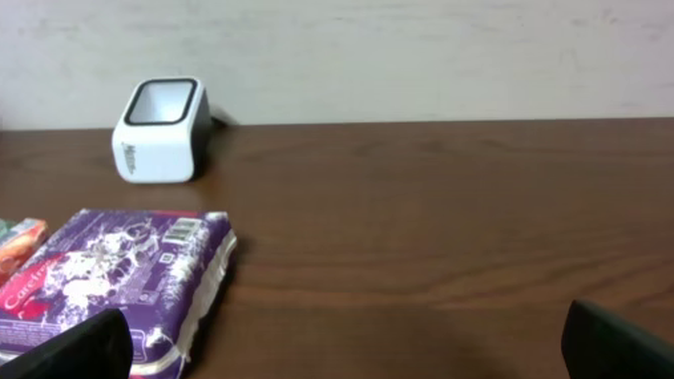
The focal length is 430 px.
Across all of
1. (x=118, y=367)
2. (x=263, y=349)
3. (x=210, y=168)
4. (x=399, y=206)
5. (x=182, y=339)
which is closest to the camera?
(x=118, y=367)

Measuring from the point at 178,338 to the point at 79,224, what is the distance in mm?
135

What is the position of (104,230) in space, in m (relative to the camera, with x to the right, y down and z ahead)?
(-0.168, 0.030, 0.311)

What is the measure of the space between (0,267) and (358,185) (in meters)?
0.311

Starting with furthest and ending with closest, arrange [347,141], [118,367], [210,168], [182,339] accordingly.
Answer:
1. [347,141]
2. [210,168]
3. [182,339]
4. [118,367]

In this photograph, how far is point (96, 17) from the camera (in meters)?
0.543

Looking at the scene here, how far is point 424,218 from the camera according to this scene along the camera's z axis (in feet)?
1.334

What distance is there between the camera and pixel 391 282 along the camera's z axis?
33.6cm

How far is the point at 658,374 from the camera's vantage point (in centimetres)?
6.9

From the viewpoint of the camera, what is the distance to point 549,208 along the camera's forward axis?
412mm

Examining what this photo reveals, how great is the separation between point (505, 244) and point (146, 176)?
37.5 cm

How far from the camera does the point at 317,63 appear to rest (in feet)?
1.846

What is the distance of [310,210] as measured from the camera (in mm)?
427

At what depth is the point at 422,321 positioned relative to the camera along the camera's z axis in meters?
0.303

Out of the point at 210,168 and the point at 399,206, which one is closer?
the point at 399,206

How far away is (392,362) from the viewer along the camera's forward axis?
27.6 centimetres

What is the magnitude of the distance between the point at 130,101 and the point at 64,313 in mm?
308

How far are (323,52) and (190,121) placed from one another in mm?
196

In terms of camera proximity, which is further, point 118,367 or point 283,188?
point 283,188

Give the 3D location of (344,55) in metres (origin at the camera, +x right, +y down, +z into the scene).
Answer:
(0.010, -0.173, 0.555)

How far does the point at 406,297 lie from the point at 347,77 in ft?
1.111

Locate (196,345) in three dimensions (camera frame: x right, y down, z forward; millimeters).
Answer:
(-96, 106, 295)

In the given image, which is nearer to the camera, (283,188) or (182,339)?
(182,339)
